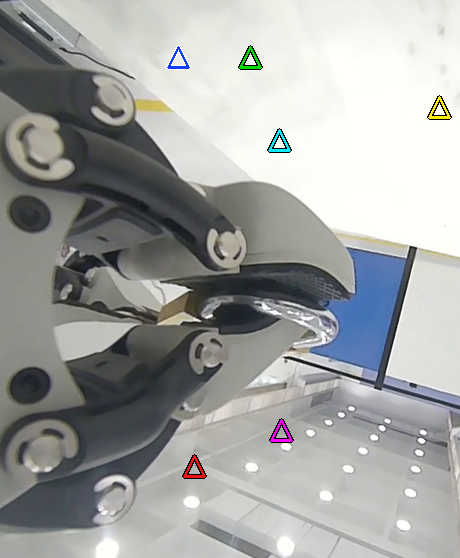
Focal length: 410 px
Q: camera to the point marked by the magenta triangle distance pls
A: Roughly 9.255 m from the viewpoint.
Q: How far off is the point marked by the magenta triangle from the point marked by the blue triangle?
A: Around 9.745 m.
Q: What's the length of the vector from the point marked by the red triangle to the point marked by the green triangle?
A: I'd say 8.919 m.
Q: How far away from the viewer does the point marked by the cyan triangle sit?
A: Close to 0.431 m.
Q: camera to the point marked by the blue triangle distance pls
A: 0.344 m.
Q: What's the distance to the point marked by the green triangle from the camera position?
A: 0.301 m or so.
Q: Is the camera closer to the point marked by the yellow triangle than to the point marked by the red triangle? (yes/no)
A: Yes
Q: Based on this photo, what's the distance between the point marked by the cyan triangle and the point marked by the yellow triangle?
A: They're about 0.196 m apart.
